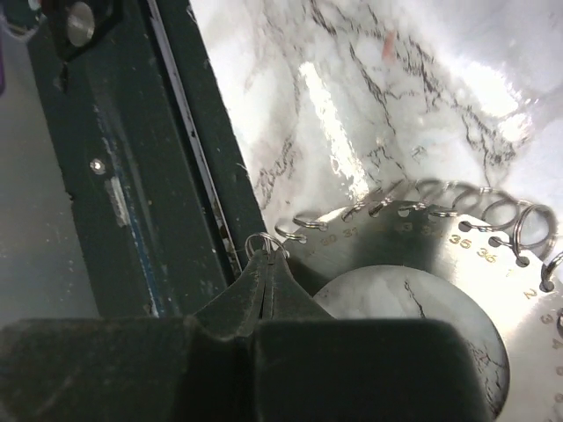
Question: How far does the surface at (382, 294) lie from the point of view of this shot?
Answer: 0.161 m

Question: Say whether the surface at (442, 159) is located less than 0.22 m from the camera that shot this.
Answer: Yes

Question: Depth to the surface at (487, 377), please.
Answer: 0.141 m

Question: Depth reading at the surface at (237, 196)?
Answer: 0.200 m

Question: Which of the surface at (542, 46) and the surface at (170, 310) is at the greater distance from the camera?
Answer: The surface at (170, 310)

